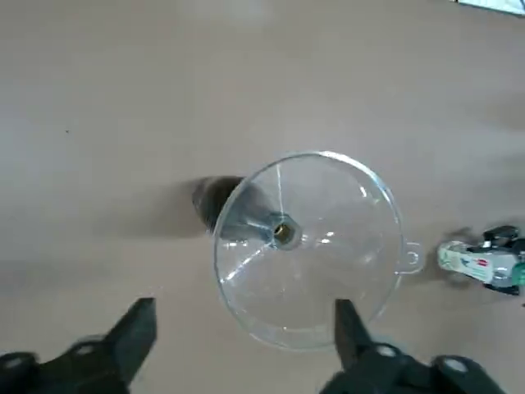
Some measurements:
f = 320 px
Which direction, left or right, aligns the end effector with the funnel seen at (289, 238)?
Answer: right
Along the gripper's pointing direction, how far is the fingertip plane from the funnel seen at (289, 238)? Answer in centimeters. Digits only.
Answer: 11.2
